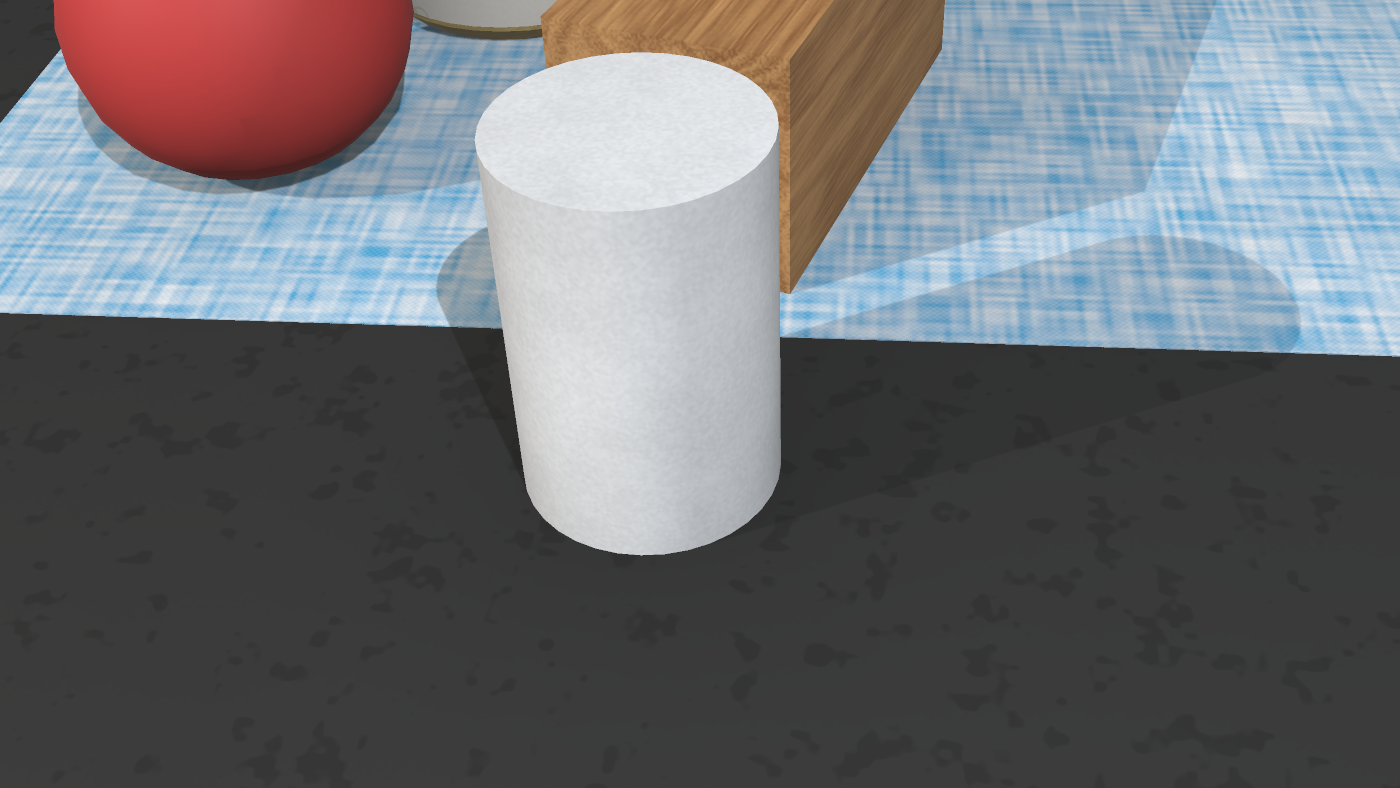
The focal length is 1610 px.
I want to know how far the cylinder at pixel (639, 294) is from the camera. Report lengths in centimetres.
Answer: 19.7 cm
More than 50 cm between the camera and point (896, 47)? Return a boolean.
Answer: false
which of point (945, 558) and point (705, 219) does the camera see from farther away
Answer: point (945, 558)
Is point (1152, 521) less than 37 cm out from the lens? Return a boolean.
Answer: true
I need to know which is nearer the camera, point (387, 71) or point (750, 114).
Answer: point (750, 114)
What's the z-distance of point (371, 81) from the camera? Report lengths in centimetres.
Answer: 28.6 cm
